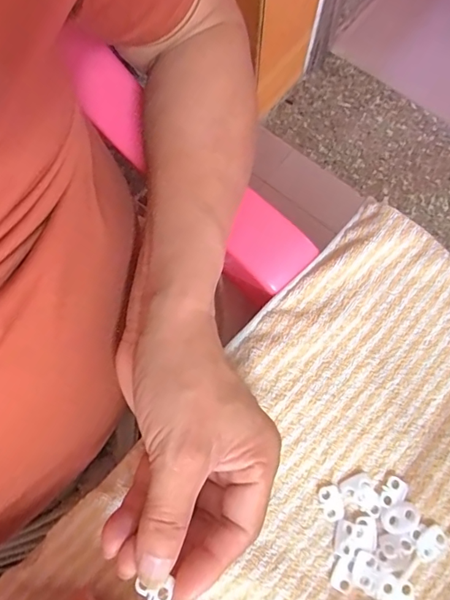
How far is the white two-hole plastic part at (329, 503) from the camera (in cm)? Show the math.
Edge pixels: (326, 485), (337, 521)
Physical size ≈ 2.2 cm
Apparent size = √((337 - 326)² + (521 - 485)²) = 38 px
Focal length ≈ 450 px
Distance from the camera = focal length · physical size / apparent size = 450 · 2.2 / 38 = 26.1 cm
